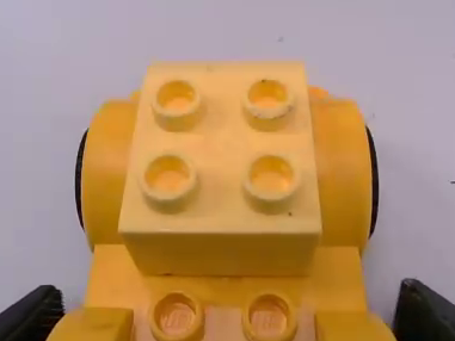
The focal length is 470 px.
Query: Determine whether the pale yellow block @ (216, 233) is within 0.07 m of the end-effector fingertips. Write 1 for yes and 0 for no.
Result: 1
